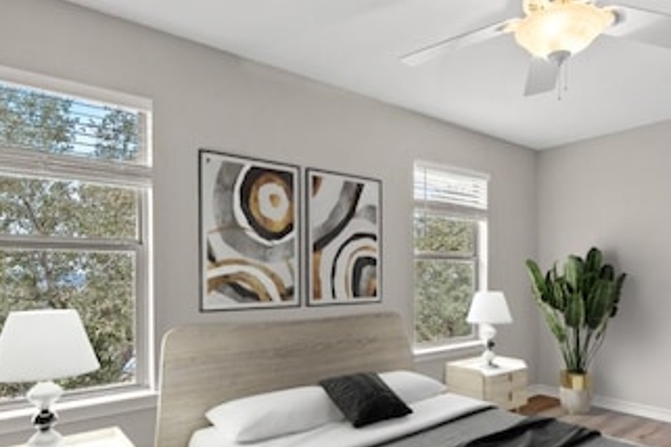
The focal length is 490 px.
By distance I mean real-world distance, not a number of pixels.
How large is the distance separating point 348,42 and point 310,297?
161 cm

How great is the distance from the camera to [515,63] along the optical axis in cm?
315

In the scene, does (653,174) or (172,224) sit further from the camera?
(653,174)

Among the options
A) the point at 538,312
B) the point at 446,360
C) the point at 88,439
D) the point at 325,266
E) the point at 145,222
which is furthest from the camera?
the point at 538,312

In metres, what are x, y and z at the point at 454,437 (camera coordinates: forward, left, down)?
(2.33, -0.62, 1.10)

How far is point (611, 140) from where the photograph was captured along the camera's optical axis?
14.9 feet

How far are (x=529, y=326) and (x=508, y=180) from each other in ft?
5.09

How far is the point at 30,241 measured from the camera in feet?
8.32

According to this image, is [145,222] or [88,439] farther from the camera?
[145,222]

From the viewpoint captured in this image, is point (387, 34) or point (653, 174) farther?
point (653, 174)

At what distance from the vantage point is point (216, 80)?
3.16 metres

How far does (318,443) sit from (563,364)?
3.41 m

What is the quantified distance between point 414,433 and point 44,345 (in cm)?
173

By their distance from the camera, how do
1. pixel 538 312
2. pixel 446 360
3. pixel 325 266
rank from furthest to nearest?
pixel 538 312
pixel 446 360
pixel 325 266

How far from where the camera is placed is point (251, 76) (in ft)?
10.8

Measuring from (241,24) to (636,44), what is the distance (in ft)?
7.49

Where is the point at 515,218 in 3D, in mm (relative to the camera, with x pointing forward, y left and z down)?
(4885, -1882, -30)

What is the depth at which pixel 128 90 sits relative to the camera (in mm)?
2876

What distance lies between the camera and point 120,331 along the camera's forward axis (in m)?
2.77

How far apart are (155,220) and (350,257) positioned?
1336mm

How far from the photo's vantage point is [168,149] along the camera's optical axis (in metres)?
2.95

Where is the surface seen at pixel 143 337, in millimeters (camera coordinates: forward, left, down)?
(2792, 1045, 656)

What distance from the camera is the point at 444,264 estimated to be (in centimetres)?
430
